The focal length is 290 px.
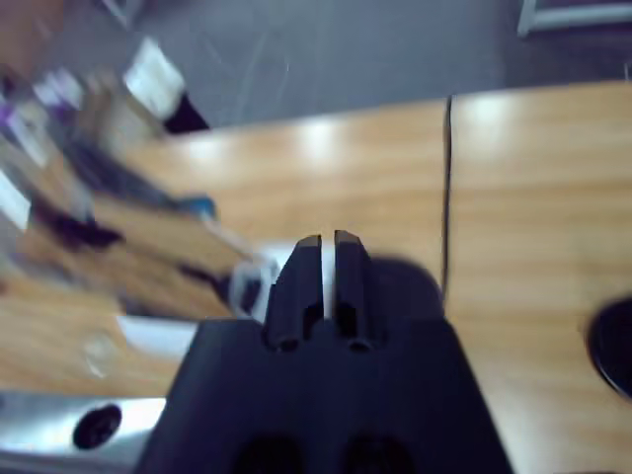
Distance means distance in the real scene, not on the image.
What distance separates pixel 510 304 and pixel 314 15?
2.128m

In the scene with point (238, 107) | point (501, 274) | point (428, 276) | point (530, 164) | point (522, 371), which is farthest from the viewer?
point (238, 107)

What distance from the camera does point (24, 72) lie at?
9.456ft

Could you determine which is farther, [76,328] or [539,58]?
[539,58]

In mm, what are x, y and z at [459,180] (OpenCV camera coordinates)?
(194, -101, 420)

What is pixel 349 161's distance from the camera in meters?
0.485

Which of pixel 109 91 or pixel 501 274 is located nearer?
pixel 501 274

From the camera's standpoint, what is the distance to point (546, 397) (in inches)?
12.27

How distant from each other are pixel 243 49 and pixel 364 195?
6.511 feet

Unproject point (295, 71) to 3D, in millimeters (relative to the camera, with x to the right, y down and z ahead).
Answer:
(-164, -1035, 1687)

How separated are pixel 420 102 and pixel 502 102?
106.1cm

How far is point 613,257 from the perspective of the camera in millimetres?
334

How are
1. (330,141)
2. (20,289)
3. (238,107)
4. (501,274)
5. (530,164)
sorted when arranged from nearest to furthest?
(501,274)
(530,164)
(330,141)
(20,289)
(238,107)

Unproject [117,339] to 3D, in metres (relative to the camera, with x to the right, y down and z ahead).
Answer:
(-0.364, 0.155, 0.512)

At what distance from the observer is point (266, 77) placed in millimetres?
1746

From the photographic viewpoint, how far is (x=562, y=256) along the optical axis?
13.83 inches

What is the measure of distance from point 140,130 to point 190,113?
0.375 metres

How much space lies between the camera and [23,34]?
278.2cm

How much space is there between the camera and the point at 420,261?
40.0 cm

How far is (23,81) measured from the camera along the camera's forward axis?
289.2 cm

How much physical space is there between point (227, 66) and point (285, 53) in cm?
41.3

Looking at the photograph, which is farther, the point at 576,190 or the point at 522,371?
the point at 576,190

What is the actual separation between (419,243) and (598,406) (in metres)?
0.258
